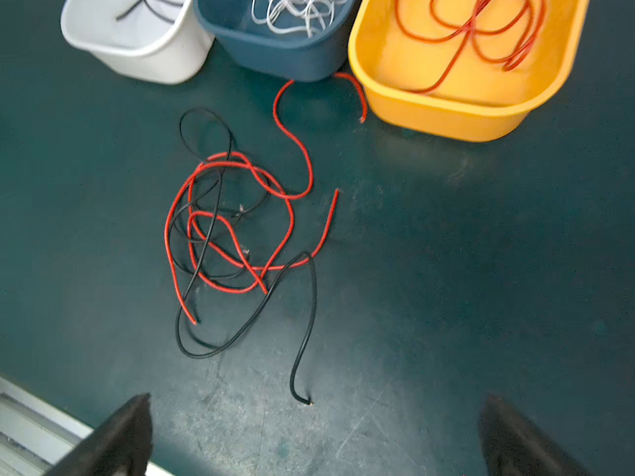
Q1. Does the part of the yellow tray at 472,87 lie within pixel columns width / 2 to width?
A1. yes

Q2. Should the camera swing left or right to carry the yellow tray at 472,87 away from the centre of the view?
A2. left

